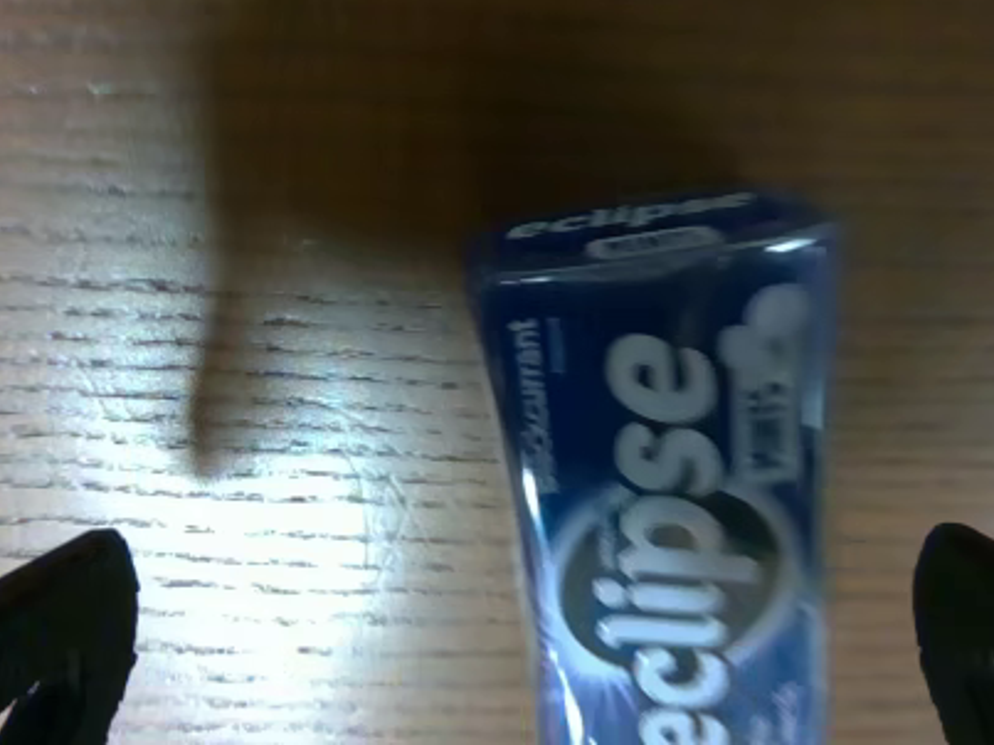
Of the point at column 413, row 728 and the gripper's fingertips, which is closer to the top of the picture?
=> The gripper's fingertips.
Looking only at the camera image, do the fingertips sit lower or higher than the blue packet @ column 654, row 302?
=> Lower.
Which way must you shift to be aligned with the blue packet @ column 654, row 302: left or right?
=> Right.
